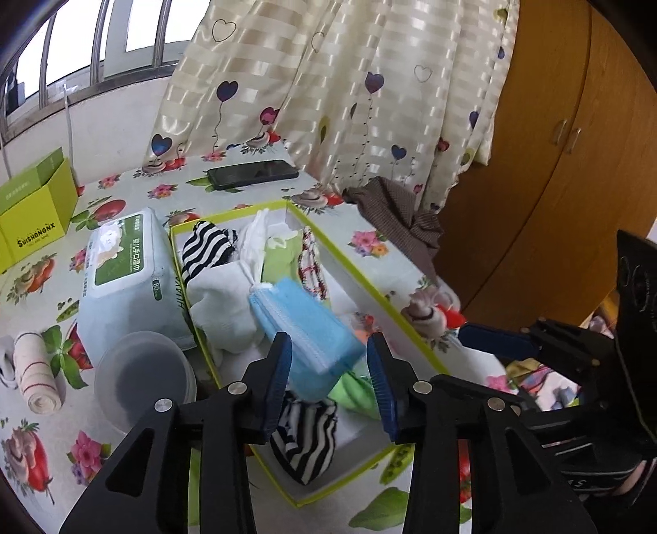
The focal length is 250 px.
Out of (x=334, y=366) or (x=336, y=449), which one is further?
(x=336, y=449)

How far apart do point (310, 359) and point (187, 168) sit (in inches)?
18.65

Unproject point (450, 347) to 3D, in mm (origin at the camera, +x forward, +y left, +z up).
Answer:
(238, -131, -76)

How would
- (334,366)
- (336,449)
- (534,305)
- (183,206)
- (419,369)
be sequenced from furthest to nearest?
(534,305) → (183,206) → (419,369) → (336,449) → (334,366)

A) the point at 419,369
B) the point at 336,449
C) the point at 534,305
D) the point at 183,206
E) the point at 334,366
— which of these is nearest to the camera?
the point at 334,366

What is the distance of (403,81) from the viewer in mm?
510

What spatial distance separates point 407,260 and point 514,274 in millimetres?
709

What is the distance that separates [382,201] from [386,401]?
609mm

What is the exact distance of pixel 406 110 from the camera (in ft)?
1.884

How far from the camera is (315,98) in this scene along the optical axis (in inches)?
19.14

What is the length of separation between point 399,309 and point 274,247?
14.7 centimetres

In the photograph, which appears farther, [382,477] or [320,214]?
[320,214]

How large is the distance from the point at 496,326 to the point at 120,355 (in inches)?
43.48

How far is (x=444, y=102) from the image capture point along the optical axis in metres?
0.537

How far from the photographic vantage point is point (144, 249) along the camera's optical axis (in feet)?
0.549

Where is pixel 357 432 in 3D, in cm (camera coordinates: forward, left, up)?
(16.4, -2.3, -11.9)

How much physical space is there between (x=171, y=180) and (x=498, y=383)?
58.6 cm

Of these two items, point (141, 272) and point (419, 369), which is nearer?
point (141, 272)

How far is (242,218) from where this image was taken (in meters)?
0.287

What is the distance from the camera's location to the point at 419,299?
27.9 cm

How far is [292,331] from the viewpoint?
0.485 ft

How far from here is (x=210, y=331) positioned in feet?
0.504

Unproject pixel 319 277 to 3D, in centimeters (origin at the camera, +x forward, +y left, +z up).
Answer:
(22.3, 0.6, -0.1)
